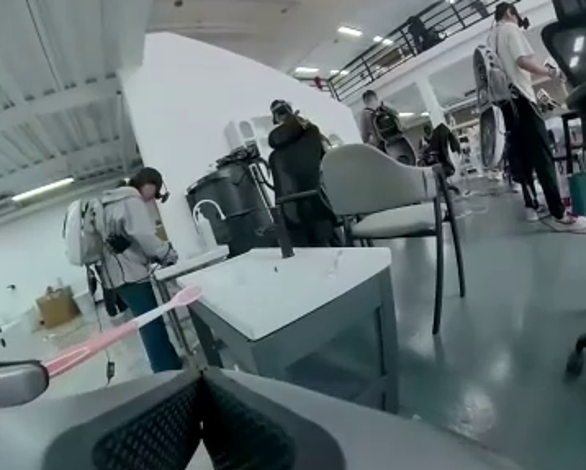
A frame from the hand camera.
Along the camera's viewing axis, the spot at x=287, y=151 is 1.597 m out.
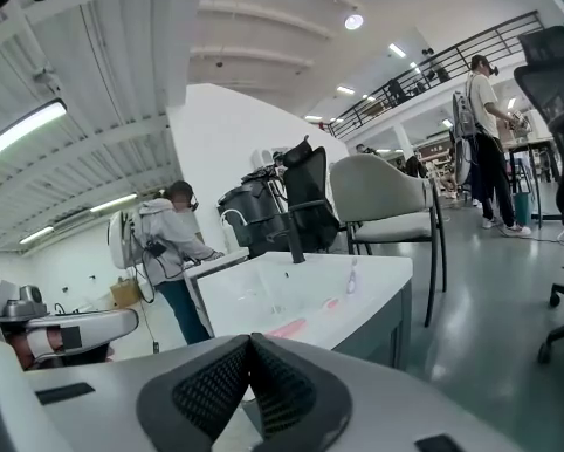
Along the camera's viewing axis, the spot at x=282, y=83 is 5.794 m out.
